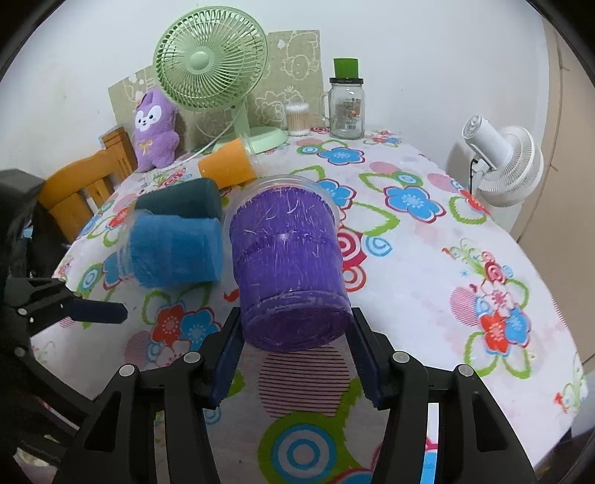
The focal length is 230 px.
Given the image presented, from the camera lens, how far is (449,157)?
2.017 feet

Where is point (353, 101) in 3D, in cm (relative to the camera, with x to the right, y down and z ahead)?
(11.9, -31.5, 38.6)

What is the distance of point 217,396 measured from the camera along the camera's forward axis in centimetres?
6.6

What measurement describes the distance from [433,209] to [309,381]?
24.2 centimetres

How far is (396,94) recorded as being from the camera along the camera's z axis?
482 millimetres

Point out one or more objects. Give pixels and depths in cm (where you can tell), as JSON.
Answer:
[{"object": "purple fuzzy cup", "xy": [290, 268], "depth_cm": 9.6}, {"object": "purple plush toy", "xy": [154, 130], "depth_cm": 41.3}, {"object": "green fan", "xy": [212, 63]}, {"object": "wooden chair", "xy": [74, 185]}, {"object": "cotton swab pot", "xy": [298, 118], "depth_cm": 46.3}, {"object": "white fan", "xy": [502, 164]}]

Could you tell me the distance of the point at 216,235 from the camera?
173 millimetres

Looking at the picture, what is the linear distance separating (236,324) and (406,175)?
32.9cm

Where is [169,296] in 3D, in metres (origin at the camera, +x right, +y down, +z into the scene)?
(-0.117, 0.039, 0.187)

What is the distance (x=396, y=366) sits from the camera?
70mm

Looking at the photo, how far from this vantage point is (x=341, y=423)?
0.349 ft

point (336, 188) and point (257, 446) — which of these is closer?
point (257, 446)

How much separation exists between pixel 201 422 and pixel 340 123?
51.3 centimetres

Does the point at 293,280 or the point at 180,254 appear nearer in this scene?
the point at 293,280

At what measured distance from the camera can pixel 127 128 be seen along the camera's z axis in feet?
1.504

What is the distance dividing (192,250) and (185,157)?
0.456 meters

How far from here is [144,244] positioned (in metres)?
0.150

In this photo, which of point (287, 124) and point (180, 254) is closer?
point (180, 254)
